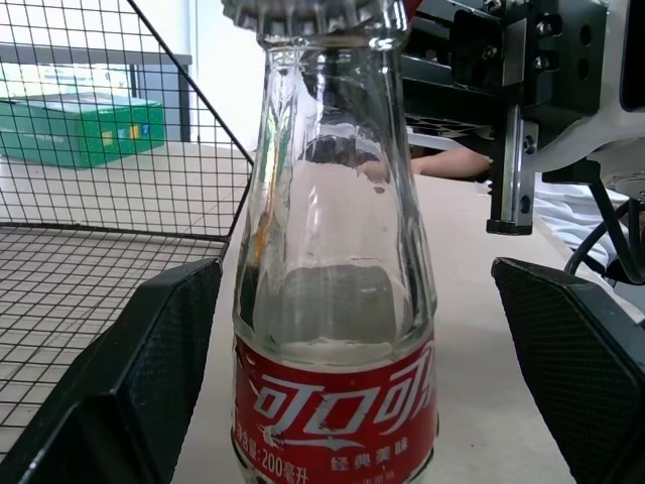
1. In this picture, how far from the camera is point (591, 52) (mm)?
130 millimeters.
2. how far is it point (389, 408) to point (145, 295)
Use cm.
It comes to 5.1 centimeters.
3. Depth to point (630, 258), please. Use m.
Looks like 0.187 meters.
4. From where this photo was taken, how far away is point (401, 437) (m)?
Estimated at 0.081 meters.
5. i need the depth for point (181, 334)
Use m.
It's roughly 0.074 meters from the lens.
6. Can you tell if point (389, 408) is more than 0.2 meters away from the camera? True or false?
false
